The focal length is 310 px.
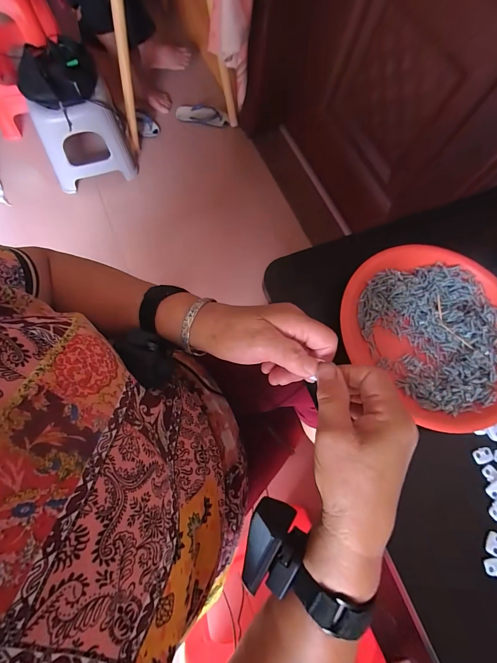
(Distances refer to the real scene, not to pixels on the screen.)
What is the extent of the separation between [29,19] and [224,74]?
0.654m

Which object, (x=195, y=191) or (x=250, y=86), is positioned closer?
(x=250, y=86)

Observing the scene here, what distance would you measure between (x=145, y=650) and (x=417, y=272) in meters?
0.403

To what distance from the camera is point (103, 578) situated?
16.9 centimetres

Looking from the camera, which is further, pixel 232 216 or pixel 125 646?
pixel 232 216

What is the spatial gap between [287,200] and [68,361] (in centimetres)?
150.9

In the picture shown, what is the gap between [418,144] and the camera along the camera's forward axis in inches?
35.19

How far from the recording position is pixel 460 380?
0.346 metres

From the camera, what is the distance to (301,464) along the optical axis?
585 millimetres

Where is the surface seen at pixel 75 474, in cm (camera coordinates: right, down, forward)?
(-10.6, 8.6, 18.4)

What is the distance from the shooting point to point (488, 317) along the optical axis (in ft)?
1.206

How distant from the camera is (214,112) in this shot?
1.377 m

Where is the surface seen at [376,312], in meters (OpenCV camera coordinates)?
(0.139, -0.023, 0.361)

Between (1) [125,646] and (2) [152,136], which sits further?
(2) [152,136]

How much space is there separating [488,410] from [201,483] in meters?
0.284

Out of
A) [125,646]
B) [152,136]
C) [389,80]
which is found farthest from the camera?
[152,136]

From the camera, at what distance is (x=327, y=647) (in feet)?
0.726

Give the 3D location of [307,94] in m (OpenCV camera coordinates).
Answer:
(0.225, -0.941, 1.224)

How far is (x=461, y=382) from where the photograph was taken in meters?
0.345

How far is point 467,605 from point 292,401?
0.926 feet

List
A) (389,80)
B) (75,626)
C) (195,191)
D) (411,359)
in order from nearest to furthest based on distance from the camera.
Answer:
(75,626), (411,359), (389,80), (195,191)

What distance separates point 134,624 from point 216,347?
17.6 cm

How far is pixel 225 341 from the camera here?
25.3 centimetres
